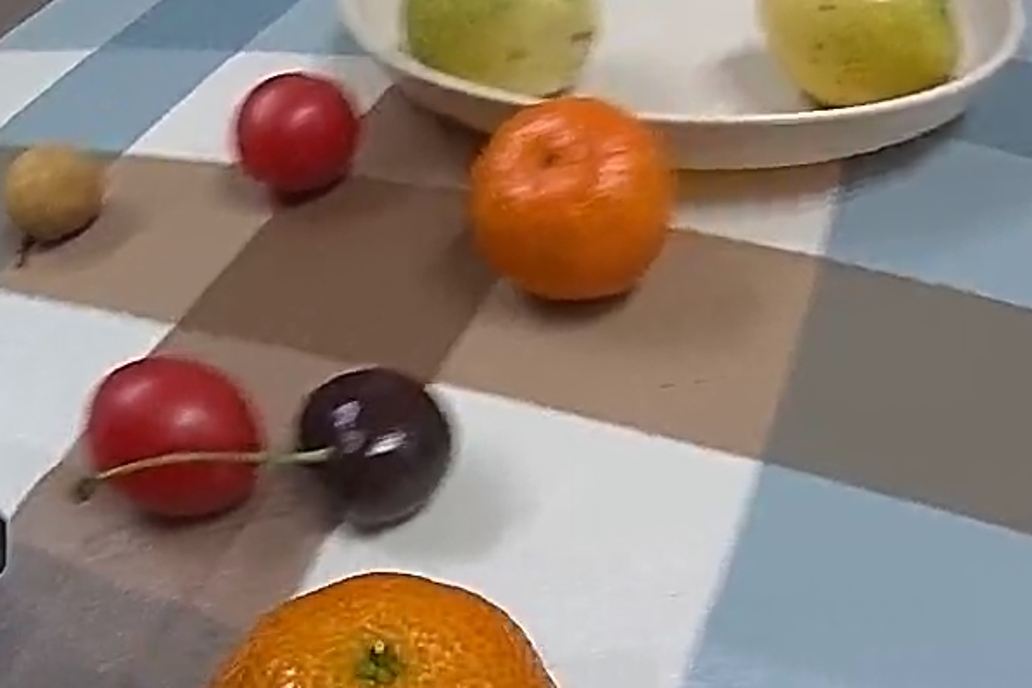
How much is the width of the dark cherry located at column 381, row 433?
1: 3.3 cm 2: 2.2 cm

2

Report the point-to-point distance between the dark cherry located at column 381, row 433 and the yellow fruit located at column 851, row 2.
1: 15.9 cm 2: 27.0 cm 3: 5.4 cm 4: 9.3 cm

1

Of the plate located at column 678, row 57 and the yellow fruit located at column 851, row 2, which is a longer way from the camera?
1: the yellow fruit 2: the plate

2

